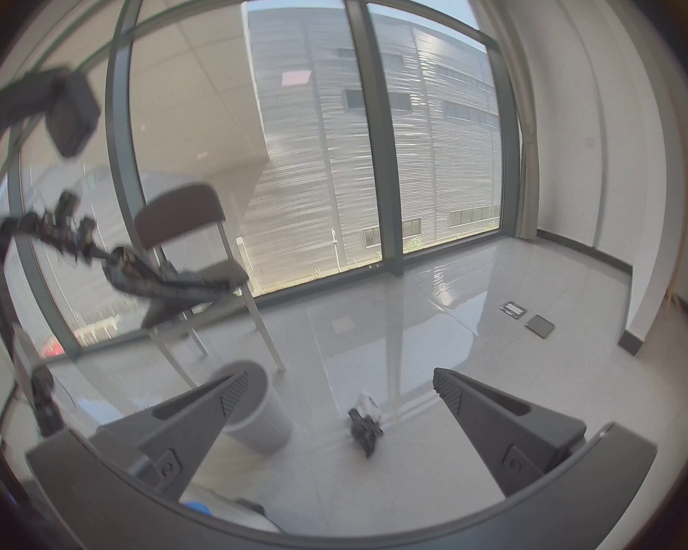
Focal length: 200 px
(1) how far away is the spot at pixel column 296, row 226 from the spot at pixel column 369, row 277
Give it in cm. A rough figure will do.
Solution: 59 centimetres
(2) Is the distance from the camera to the spot at pixel column 369, row 277 smaller than the distance from the camera to the spot at pixel column 484, row 302?
Solution: No
(3) Work out how far the spot at pixel column 230, row 214 is from the spot at pixel column 300, row 454. Give it in cm. A rough figure will do.
Solution: 117 centimetres
(4) Quick sanity check: the spot at pixel column 296, row 226 more than 200 centimetres out from the camera?
Solution: No
(5) closest to cam between the spot at pixel column 230, row 214 and the spot at pixel column 300, row 454?
Solution: The spot at pixel column 300, row 454
